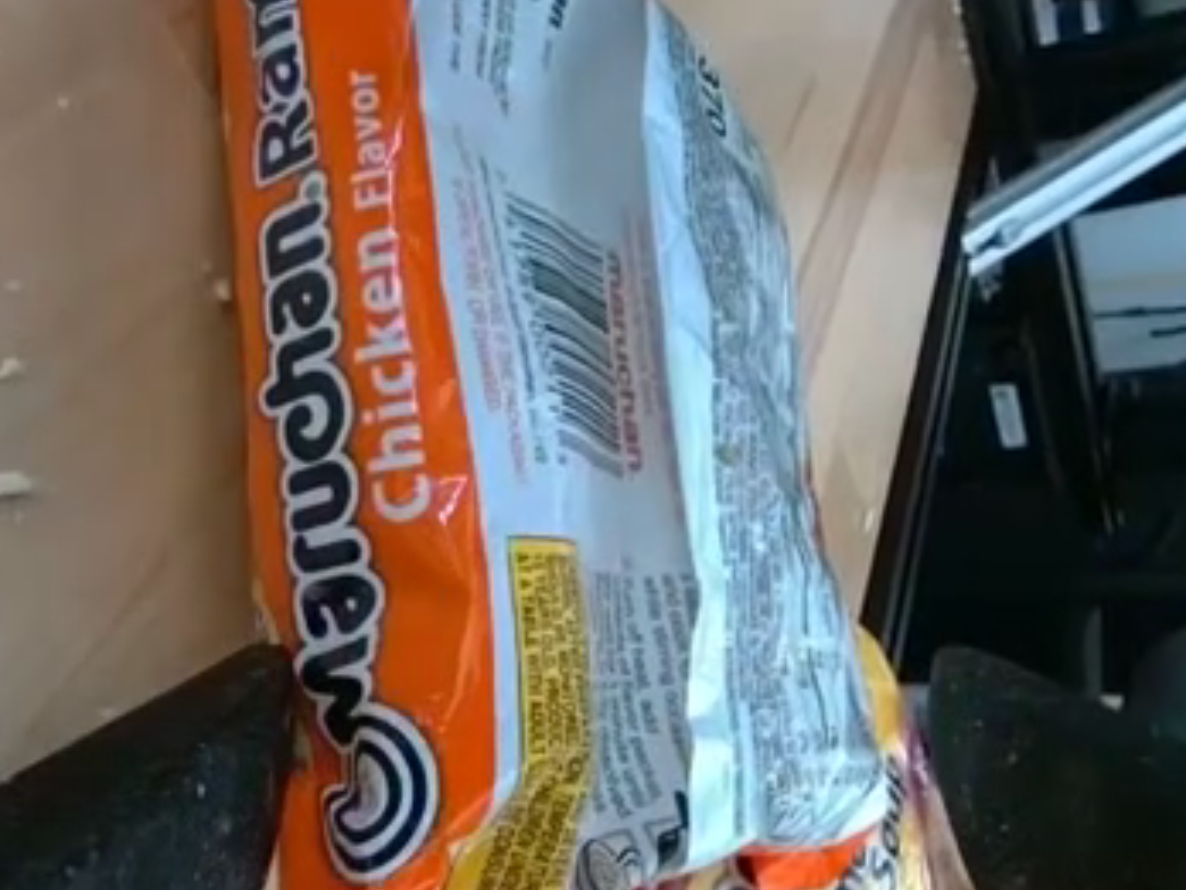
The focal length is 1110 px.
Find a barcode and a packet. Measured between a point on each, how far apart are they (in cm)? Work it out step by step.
Barcode: pixel (567, 267), depth: about 12.7 cm
Packet: pixel (550, 601), depth: about 11.4 cm
Difference in the image plane: about 3.7 cm
Depth difference = 12.7 - 11.4 = 1.3 cm
Total distance = sqrt(difference in the image plane^2 + depth difference^2) = sqrt(3.7^2 + 1.3^2) = 3.9 cm
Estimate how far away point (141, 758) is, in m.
0.079
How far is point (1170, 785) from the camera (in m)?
0.074
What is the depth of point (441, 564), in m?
0.108
